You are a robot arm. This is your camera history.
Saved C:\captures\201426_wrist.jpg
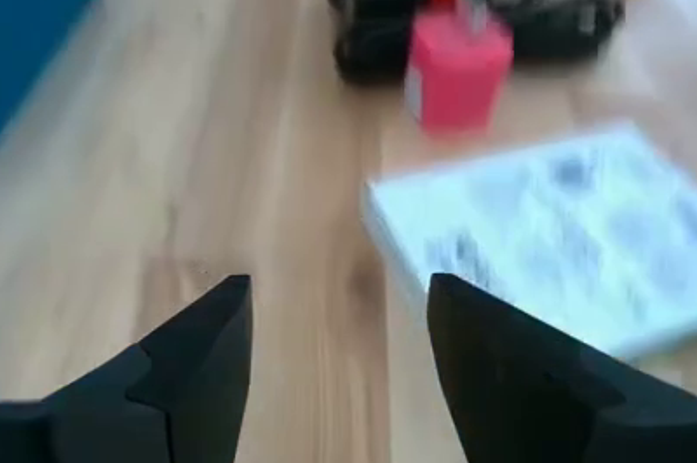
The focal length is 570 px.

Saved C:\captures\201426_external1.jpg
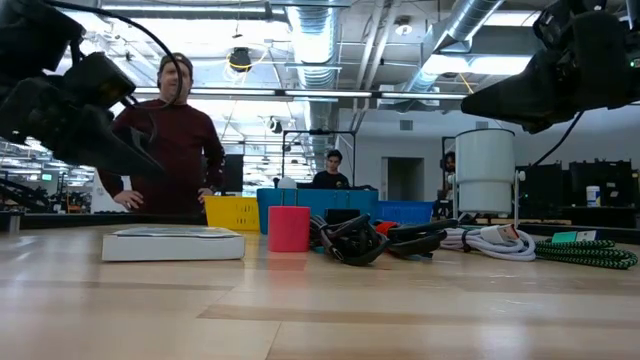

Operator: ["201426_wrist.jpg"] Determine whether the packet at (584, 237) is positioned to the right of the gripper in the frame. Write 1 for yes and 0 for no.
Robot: 1
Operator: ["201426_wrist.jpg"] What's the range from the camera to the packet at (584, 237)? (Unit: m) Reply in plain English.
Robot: About 0.190 metres from the camera.
